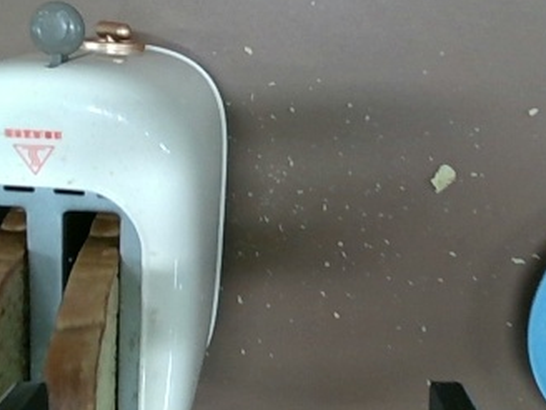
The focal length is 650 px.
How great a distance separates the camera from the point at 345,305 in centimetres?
47.0

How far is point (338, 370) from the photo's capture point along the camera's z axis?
48.5 centimetres

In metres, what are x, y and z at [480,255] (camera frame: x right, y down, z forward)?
(0.147, 0.035, 0.459)

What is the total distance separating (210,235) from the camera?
36.8 cm

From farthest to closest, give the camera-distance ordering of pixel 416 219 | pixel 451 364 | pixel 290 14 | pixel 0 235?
pixel 451 364, pixel 416 219, pixel 290 14, pixel 0 235

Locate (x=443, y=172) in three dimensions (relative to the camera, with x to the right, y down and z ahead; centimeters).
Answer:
(11.7, -2.3, 44.0)

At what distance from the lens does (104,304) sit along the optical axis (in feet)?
0.84

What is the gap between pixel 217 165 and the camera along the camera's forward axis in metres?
0.38

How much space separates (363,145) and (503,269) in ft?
0.45

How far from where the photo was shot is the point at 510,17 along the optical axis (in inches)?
16.23

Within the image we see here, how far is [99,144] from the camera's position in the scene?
10.69 inches

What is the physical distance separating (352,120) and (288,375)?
0.636ft

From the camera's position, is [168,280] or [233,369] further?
[233,369]

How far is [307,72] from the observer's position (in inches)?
16.62

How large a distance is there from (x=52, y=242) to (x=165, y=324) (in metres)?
0.06

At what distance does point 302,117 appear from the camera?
1.413 ft

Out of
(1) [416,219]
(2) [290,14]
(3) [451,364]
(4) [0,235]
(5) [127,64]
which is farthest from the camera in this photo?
(3) [451,364]

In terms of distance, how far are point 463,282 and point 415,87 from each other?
145 millimetres

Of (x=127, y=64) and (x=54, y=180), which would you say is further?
(x=127, y=64)

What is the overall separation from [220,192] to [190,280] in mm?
117

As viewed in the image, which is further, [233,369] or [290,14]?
[233,369]

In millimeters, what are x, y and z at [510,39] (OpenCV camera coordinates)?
(157, -110, 416)

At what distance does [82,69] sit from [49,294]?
0.335 feet
